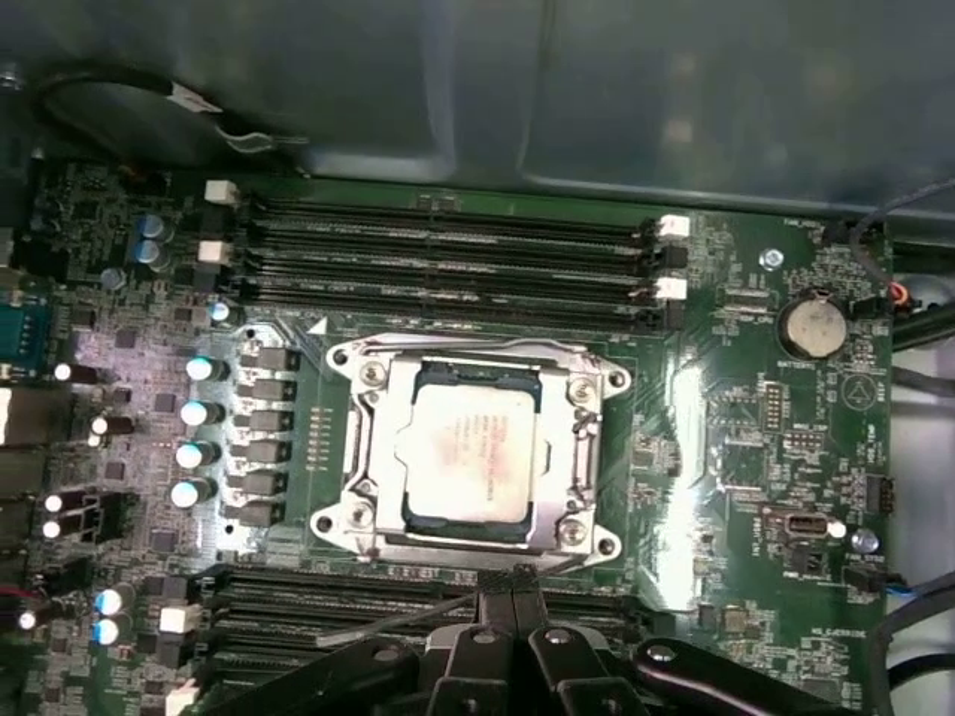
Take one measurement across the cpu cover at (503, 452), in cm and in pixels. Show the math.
Real size ≈ 8.2 cm
Edges: (347, 443), (597, 459)
Size in the image = sqrt((597 - 347)^2 + (459 - 443)^2) = 251 px
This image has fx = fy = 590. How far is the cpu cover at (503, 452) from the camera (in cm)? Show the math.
Depth = focal length * real size / size in the image = 590 * 8.2 / 251 = 19.3 cm
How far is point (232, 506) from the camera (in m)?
0.196
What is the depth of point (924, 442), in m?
0.216
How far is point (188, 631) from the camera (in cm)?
17.8
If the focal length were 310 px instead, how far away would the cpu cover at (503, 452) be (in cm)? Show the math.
Depth = focal length * real size / size in the image = 310 * 8.2 / 251 = 10.1 cm
